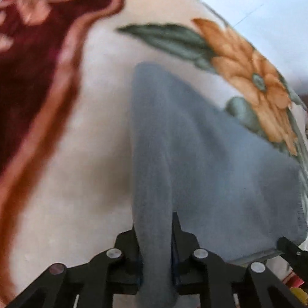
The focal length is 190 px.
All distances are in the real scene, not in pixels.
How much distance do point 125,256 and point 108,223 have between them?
0.171ft

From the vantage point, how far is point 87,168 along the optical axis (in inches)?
5.09

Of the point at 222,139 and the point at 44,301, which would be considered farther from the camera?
the point at 222,139

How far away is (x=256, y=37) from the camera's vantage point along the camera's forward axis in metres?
0.607

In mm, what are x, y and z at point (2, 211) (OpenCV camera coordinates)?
(-99, 35, 87)

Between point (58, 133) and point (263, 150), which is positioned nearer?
point (58, 133)

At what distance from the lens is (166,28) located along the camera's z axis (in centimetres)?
30.6

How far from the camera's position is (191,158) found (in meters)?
0.169

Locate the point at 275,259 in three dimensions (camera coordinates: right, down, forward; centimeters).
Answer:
(21.4, 17.9, 23.7)

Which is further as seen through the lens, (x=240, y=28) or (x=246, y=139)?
(x=240, y=28)

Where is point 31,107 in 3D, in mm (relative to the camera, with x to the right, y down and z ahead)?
(-96, -39, 122)

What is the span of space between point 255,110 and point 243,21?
21.00 inches

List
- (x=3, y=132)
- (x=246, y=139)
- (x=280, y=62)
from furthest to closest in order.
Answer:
(x=280, y=62) > (x=246, y=139) > (x=3, y=132)

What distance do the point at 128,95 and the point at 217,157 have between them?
0.357ft

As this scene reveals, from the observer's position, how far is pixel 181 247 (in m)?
0.082

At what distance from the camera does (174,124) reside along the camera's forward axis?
0.173m

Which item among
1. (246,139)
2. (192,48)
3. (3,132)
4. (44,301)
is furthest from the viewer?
(192,48)

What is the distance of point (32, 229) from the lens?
95 millimetres

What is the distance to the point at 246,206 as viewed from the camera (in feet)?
0.620

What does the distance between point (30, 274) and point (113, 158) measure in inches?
4.21

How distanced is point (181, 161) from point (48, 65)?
0.518ft

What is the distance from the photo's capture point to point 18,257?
83 mm
